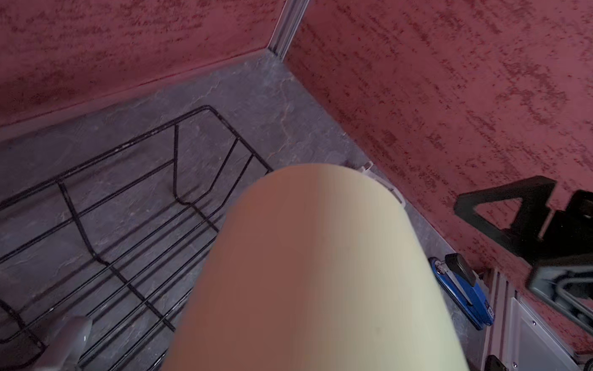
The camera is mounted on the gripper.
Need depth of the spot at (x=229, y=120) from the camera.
~0.51 meters

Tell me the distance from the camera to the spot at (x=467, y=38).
~0.49 meters

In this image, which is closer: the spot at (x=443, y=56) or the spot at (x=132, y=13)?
the spot at (x=132, y=13)

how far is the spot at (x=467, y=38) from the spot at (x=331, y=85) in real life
~0.29 meters

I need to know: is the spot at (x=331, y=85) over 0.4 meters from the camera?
yes

